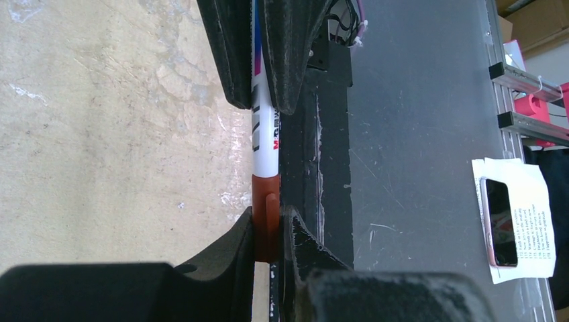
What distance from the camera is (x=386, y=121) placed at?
43.9 centimetres

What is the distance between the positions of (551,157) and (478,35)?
35.6 cm

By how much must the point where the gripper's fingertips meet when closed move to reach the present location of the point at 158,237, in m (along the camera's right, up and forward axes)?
(-0.115, -0.045, 0.121)

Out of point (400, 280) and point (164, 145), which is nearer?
point (400, 280)

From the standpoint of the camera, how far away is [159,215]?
0.898 ft

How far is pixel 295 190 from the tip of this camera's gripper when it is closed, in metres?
0.195

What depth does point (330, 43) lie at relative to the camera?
0.415m

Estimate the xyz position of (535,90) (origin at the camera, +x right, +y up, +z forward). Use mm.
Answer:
(591, 174, 683)

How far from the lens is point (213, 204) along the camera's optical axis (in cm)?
29.9

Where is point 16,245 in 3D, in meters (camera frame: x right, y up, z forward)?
(-0.212, -0.064, 0.222)

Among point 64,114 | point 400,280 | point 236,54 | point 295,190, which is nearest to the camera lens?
point 400,280

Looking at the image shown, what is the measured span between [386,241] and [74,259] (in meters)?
0.349

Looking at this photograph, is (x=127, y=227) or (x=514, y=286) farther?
(x=514, y=286)

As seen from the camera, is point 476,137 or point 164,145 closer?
point 164,145

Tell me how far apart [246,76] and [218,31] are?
0.056 ft

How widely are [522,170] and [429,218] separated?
1.036ft

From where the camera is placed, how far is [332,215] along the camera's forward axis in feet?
1.174

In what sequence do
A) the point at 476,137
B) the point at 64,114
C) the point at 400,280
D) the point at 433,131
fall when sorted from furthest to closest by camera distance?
the point at 476,137
the point at 433,131
the point at 64,114
the point at 400,280

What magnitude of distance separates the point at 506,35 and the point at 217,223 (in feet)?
4.887

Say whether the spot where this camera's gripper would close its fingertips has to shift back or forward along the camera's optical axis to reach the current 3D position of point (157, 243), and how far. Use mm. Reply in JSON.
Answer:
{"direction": "forward", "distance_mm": 119}

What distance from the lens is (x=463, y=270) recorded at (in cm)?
45.3

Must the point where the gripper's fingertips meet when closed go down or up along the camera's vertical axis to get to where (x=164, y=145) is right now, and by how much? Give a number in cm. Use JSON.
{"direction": "up", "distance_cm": 4.2}

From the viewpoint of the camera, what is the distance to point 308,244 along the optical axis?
0.094 metres

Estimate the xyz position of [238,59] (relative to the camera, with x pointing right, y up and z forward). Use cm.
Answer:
(-1.7, 3.4, 9.5)

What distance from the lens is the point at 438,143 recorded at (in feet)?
1.605

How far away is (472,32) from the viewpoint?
627mm

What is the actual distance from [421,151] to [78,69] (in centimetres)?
46.1
